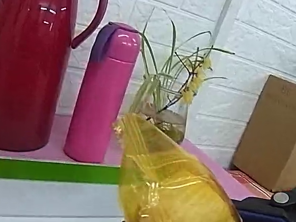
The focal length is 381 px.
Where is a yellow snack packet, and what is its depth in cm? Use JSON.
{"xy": [176, 202], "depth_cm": 11.9}
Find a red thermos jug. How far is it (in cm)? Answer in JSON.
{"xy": [34, 45], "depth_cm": 44.5}
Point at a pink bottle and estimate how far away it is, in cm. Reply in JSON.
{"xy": [103, 95], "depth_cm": 49.3}
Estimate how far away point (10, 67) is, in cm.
44.1
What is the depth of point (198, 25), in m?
0.716
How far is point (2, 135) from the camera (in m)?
0.468
